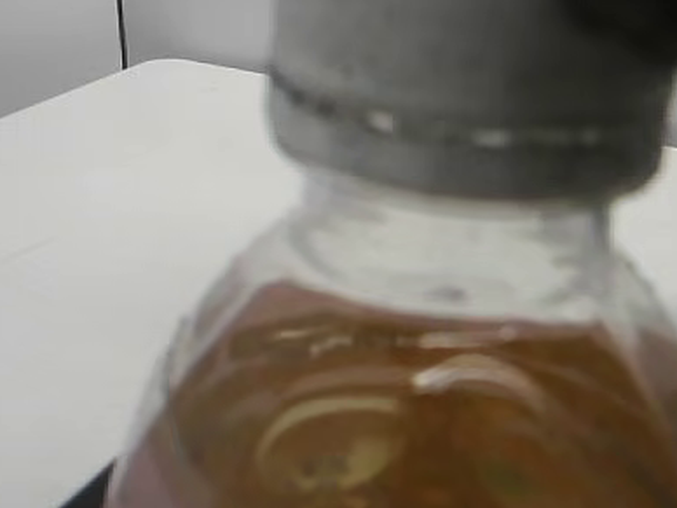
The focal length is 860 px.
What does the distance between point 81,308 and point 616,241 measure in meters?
0.255

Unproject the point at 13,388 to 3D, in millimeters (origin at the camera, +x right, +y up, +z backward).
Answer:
(-118, -49, -323)

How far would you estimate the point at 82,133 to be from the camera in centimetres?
53.4

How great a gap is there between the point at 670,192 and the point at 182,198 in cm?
27.5

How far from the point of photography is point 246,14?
637mm

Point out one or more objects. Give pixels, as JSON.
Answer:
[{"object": "bottle", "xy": [428, 487]}]

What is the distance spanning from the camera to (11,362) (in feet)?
1.104

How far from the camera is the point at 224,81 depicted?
2.084ft

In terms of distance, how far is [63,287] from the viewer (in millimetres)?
384

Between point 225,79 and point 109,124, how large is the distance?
118mm

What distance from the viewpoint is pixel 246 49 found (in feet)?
2.134

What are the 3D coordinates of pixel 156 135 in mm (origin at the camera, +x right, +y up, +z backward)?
(-112, 73, -537)

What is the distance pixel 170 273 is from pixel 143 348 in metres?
0.058

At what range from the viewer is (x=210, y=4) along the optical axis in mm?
647

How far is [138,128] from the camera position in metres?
0.547
